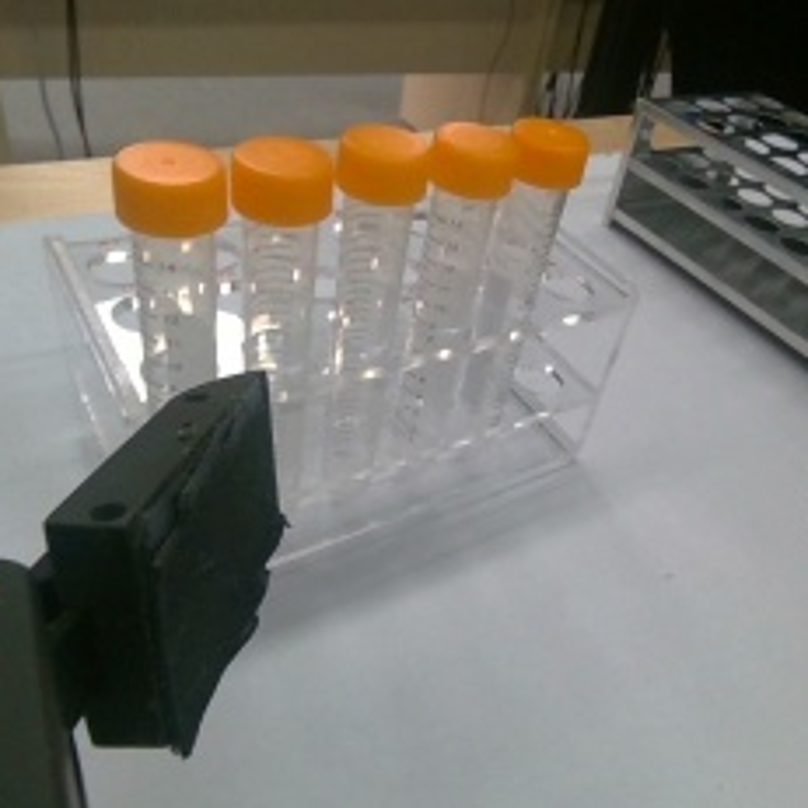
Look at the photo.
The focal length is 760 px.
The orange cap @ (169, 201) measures 2cm across.
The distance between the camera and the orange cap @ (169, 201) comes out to 14cm.
